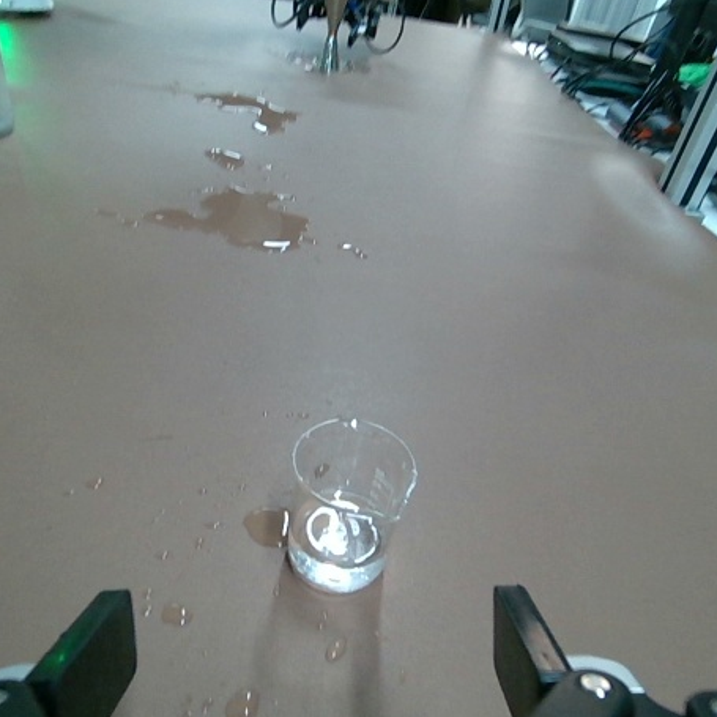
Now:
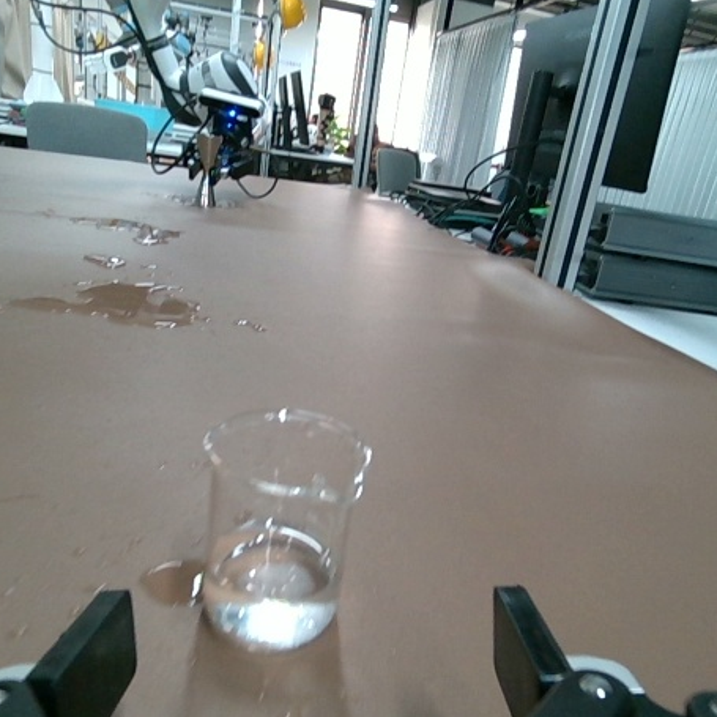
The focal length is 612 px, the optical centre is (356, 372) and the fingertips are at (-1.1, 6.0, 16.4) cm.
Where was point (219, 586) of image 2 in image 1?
[297, 539]
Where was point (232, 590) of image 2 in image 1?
[306, 544]
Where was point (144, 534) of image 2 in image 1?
[249, 480]
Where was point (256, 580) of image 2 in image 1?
[323, 541]
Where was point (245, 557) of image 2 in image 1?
[317, 520]
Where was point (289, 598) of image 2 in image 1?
[347, 557]
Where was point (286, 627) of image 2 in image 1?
[343, 579]
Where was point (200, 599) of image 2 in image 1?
[285, 544]
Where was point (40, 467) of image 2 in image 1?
[173, 408]
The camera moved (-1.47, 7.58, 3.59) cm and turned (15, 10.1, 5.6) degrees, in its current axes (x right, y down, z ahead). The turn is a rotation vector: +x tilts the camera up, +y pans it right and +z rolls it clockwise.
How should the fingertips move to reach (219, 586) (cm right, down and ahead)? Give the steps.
Same point in image 1: (297, 539)
Lens distortion: small
Without the rotation = (297, 539) rotated by (-15, -10.1, -5.6) degrees = (199, 751)
Shift in y = 751 - 586 = 165 px
Pixels from centre = 751 - 372 = 379 px
Depth = (focal length * move down - pixels from centre * move ahead) / shift = (612 * 7.58 - 379 * 3.59) / 165 = (4638.96 - 1360.61) / 165 = 3278.35 / 165 = 19.9 cm
Right of the camera = (x - centre x) * depth / focal length = (219 - 356) * 19.9 / 612 = -4.5 cm
Down from the camera = (y - centre y) * depth / focal length = (586 - 372) * 19.9 / 612 = 7.0 cm
From the fingertips = (right, down, depth) - fingertips = (-4.5, 7.0, 19.9) - (-1.1, 6.0, 16.4) = (-3.4, 1.0, 3.5) cm
Is that point where the fingertips would close? no
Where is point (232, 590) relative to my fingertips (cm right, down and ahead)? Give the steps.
Same point in image 1: (306, 544)
Lens distortion: small
Without the rotation = (306, 544) rotated by (-15, -10.1, -5.6) degrees = (210, 755)
Shift in y = 755 - 590 = 165 px
Pixels from centre = 755 - 372 = 383 px
Depth = (focal length * move down - pixels from centre * move ahead) / shift = (612 * 7.58 - 383 * 3.59) / 165 = (4638.96 - 1374.97) / 165 = 3263.99 / 165 = 19.8 cm
Right of the camera = (x - centre x) * depth / focal length = (232 - 356) * 19.8 / 612 = -4.0 cm
Down from the camera = (y - centre y) * depth / focal length = (590 - 372) * 19.8 / 612 = 7.1 cm
From the fingertips = (right, down, depth) - fingertips = (-4.0, 7.1, 19.8) - (-1.1, 6.0, 16.4) = (-2.9, 1.1, 3.4) cm
Is that point where the fingertips would close? no
